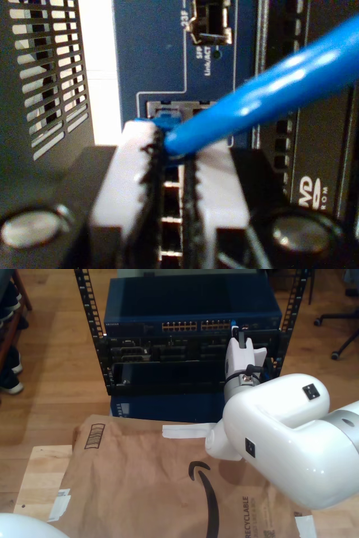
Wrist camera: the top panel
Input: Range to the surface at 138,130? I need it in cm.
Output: approx. 9.8 centimeters
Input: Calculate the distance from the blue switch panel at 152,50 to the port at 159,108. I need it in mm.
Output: approx. 19 millimeters
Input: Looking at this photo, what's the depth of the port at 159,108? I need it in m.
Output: approx. 0.112 meters
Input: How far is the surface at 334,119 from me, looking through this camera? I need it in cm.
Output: approx. 10.0 centimeters
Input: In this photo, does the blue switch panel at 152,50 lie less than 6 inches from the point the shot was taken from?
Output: yes
